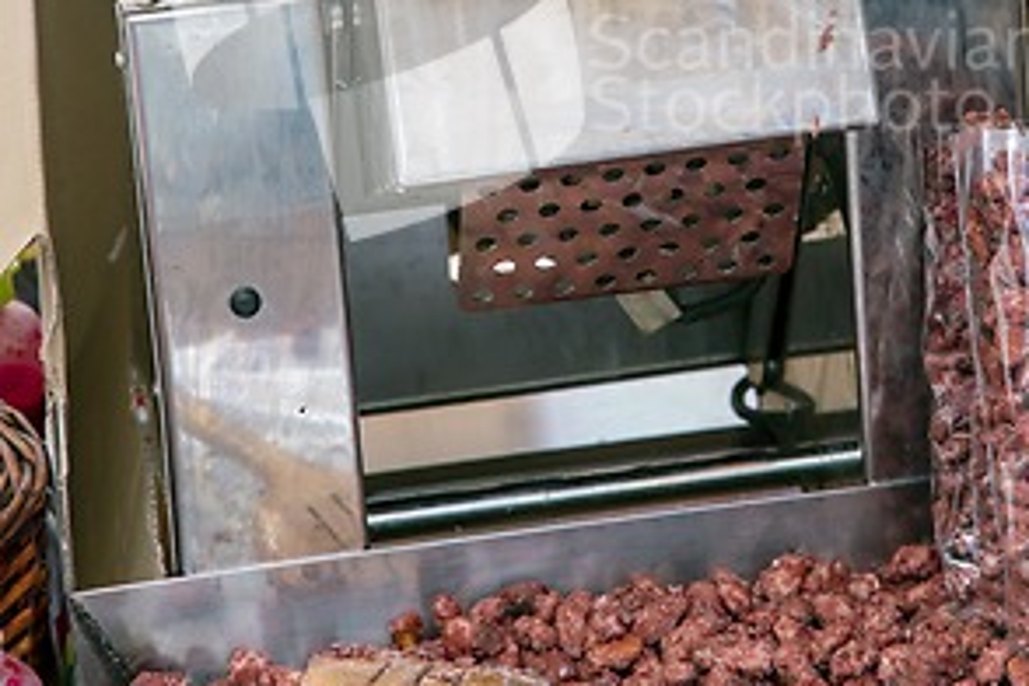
how far is it the clear plastic bag of nuts at pixel x=1016, y=390 to the perforated metal plate at pixel x=631, y=225
Answer in meters. 0.21
To pick up the metal panel at pixel x=243, y=281, how wide is it across (meters)? 0.10
Check the length of the metal panel at pixel x=243, y=281. Answer in meters. 0.28
Give me a length estimate for the perforated metal plate at pixel x=631, y=225. Answer in meters. 0.18
what is distance of the clear plastic bag of nuts at pixel x=1016, y=390 to the camera
Answer in meters. 1.82
